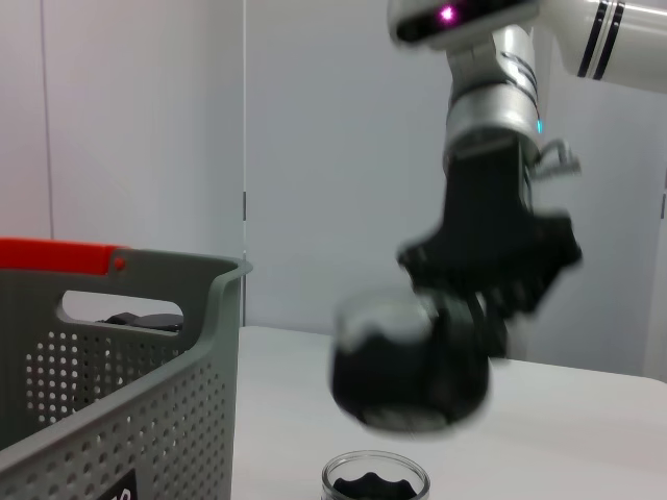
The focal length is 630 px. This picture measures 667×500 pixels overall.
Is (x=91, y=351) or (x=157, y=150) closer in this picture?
(x=91, y=351)

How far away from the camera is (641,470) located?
1.858 ft

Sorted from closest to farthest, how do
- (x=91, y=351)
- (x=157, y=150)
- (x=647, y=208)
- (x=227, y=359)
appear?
(x=227, y=359) → (x=91, y=351) → (x=157, y=150) → (x=647, y=208)

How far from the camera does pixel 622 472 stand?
1.841ft

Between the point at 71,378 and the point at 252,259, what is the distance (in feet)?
1.599

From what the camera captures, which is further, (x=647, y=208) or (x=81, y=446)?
(x=647, y=208)

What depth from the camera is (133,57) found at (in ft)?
2.244

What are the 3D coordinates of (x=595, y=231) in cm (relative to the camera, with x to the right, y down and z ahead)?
(37.0, -3.1, 88.1)

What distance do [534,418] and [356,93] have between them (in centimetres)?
48.5

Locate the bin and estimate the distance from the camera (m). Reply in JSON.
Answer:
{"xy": [116, 396], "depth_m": 0.292}

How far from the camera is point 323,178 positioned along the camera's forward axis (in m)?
0.924

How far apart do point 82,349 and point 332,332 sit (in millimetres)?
503

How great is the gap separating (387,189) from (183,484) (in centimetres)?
60.3

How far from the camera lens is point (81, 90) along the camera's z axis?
0.615 m

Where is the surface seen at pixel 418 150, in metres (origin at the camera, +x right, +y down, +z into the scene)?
(0.127, -0.144, 0.879)

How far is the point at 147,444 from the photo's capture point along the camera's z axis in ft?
1.058

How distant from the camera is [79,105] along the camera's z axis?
0.614 metres

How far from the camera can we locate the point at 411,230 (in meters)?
0.902
